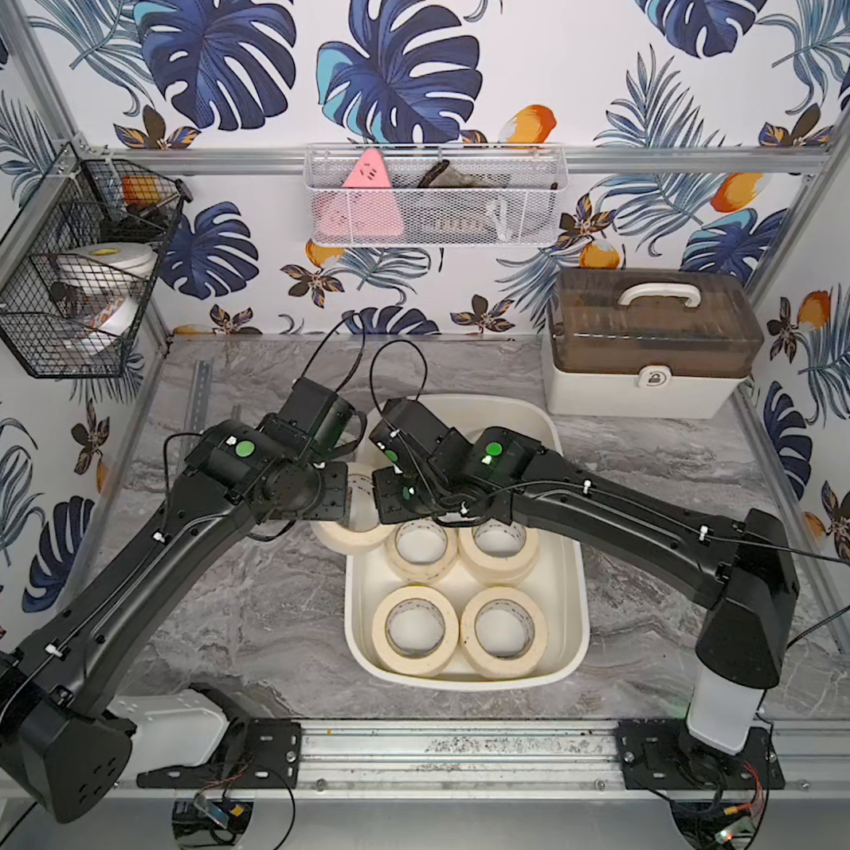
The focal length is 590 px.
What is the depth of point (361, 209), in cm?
88.6
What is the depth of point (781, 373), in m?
1.095
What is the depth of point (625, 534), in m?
0.489
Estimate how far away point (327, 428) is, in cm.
58.5
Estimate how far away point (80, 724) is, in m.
0.394
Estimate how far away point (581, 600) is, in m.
0.804
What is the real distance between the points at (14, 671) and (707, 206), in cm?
112.4
